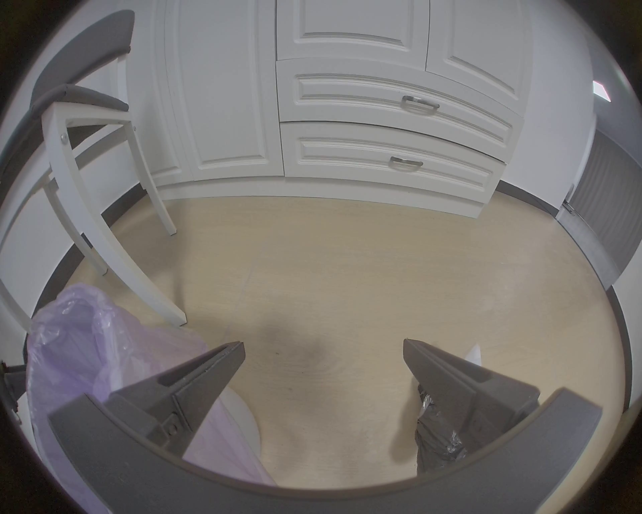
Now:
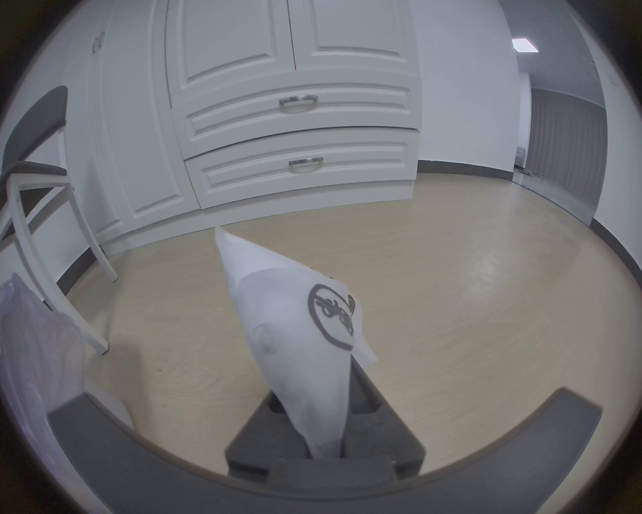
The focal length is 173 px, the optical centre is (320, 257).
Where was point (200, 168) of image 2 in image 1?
[296, 135]
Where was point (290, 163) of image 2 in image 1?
[392, 158]
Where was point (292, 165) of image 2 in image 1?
[393, 161]
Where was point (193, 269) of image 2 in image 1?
[285, 243]
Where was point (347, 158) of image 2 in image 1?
[442, 170]
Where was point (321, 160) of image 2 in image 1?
[420, 164]
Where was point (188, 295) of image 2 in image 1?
[291, 273]
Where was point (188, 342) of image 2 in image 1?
[307, 326]
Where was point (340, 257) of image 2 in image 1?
[429, 267]
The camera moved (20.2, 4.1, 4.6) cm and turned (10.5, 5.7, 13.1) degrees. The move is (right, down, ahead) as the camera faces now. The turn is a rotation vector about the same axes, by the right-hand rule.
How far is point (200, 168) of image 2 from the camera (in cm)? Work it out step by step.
Same point in image 1: (296, 135)
Lens distortion: too large to triangulate
Depth by eye ≈ 45.7 cm
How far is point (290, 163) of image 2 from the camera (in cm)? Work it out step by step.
Same point in image 1: (392, 158)
Lens distortion: too large to triangulate
Depth by eye ≈ 49.8 cm
